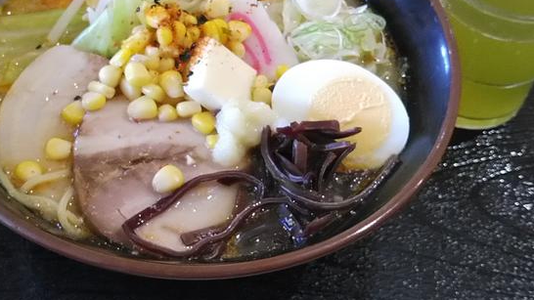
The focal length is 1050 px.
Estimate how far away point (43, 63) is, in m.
0.410
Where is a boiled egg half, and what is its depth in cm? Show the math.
Pixel: (345, 107)
Endpoints: (284, 73), (406, 140)
Size in pixels = √((406 - 284)² + (140 - 73)²) = 139 px
True size ≈ 5.2 cm
Depth = focal length · true size / size in pixels = 1050 · 5.2 / 139 = 39.3 cm
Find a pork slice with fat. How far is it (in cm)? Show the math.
Pixel: (132, 172)
Endpoints: (75, 139), (226, 219)
Size in pixels = √((226 - 75)² + (219 - 139)²) = 171 px
True size ≈ 6.2 cm
Depth = focal length · true size / size in pixels = 1050 · 6.2 / 171 = 38.1 cm
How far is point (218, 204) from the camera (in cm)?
38.1
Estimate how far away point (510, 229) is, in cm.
40.0
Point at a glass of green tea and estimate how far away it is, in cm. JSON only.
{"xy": [506, 8], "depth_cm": 42.9}
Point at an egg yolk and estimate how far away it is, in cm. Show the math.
Pixel: (355, 113)
Endpoints: (335, 80), (376, 164)
Size in pixels = √((376 - 335)² + (164 - 80)²) = 93 px
True size ≈ 3.5 cm
Depth = focal length · true size / size in pixels = 1050 · 3.5 / 93 = 39.5 cm
